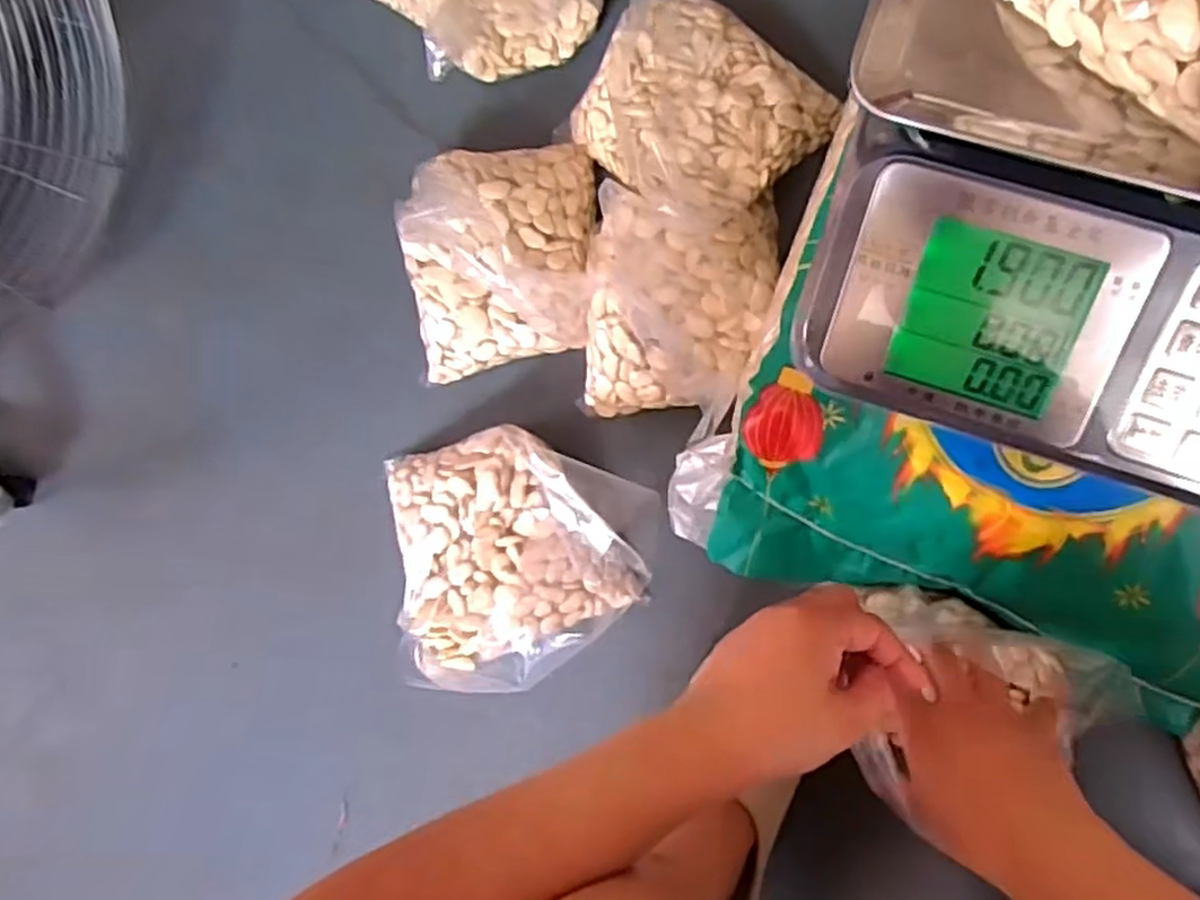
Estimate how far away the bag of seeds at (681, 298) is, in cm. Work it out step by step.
Edge pixels: (611, 178), (611, 418)
Actual size ≈ 17.9 cm
Size in pixels = 418 - 178 = 240 px
Focal length ≈ 790 px
Depth = focal length × actual size / size in pixels = 790 × 17.9 / 240 = 58.9 cm
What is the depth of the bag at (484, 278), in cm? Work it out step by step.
Edge pixels: (454, 150), (454, 382)
Actual size ≈ 17.9 cm
Size in pixels = 382 - 150 = 232 px
Depth = focal length × actual size / size in pixels = 790 × 17.9 / 232 = 61.0 cm
